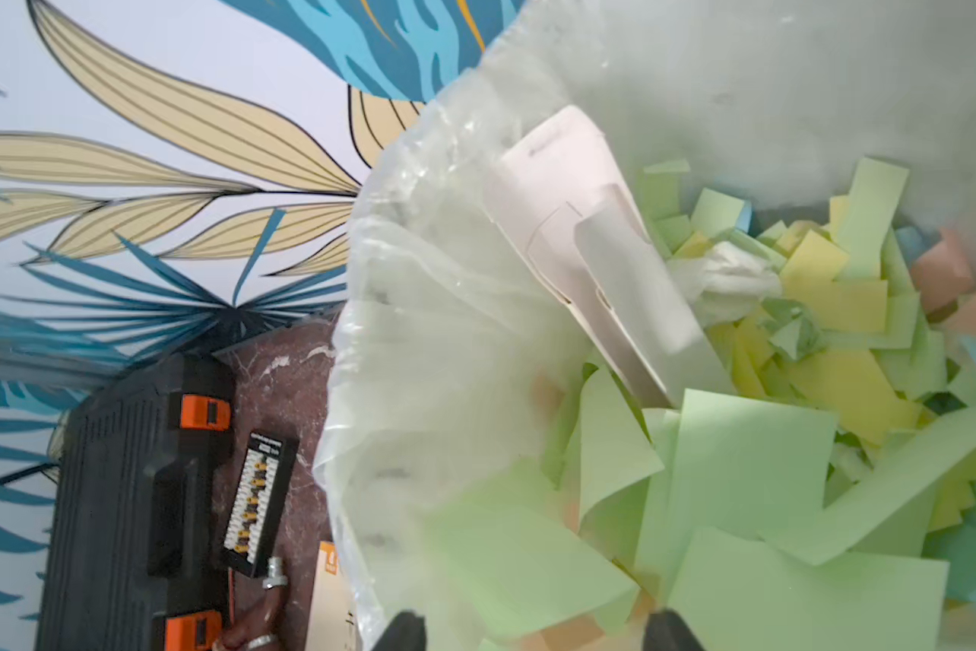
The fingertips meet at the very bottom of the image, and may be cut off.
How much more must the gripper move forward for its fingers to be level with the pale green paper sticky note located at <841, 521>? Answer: About 5.0 cm, forward only.
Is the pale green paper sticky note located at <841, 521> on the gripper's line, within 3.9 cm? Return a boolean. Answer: False
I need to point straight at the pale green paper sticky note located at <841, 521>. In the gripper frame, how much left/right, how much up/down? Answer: Go 8.9 cm right and 2.2 cm down.
